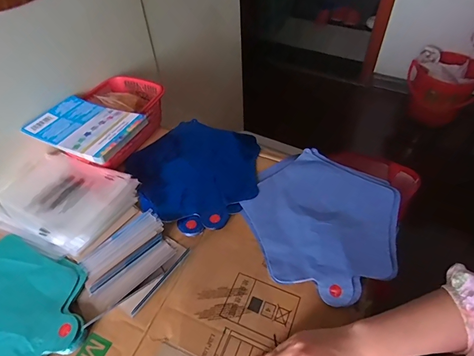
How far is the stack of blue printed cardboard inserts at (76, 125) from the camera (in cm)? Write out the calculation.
Endpoints: (21, 130), (147, 120)
Real size ≈ 21.3 cm
Size in pixels = √((147 − 21)² + (130 − 120)²) = 126 px
Focal length ≈ 340 px
Depth = focal length × real size / size in pixels = 340 × 21.3 / 126 = 57.5 cm
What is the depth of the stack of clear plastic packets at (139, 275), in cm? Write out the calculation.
Endpoints: (82, 326), (188, 250)
Real size ≈ 18.2 cm
Size in pixels = √((188 − 82)² + (326 − 250)²) = 130 px
Depth = focal length × real size / size in pixels = 340 × 18.2 / 130 = 47.6 cm
